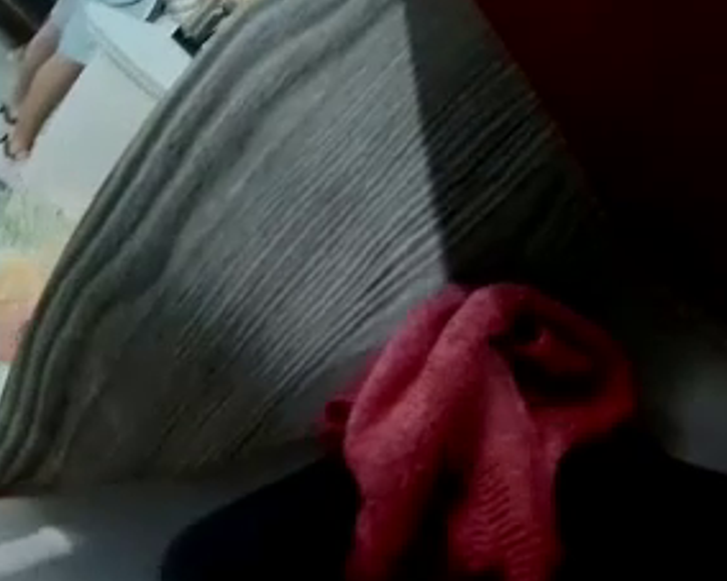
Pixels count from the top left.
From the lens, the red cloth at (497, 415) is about 0.089m away.
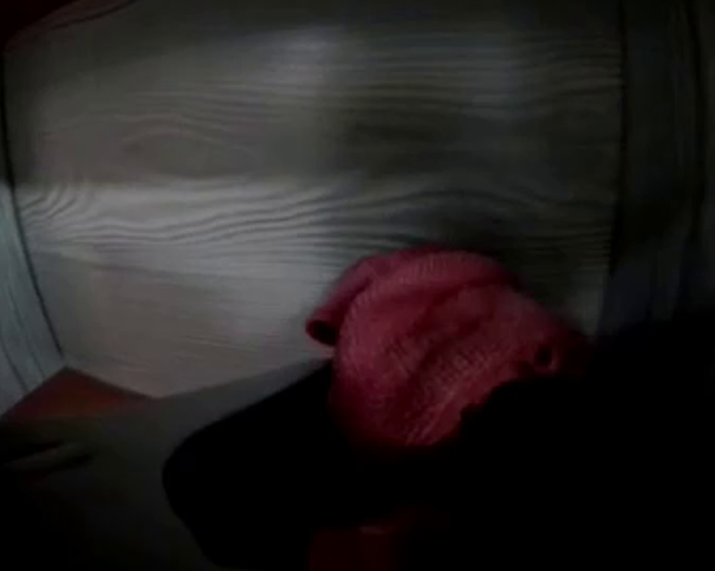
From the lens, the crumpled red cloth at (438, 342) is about 0.092m away.
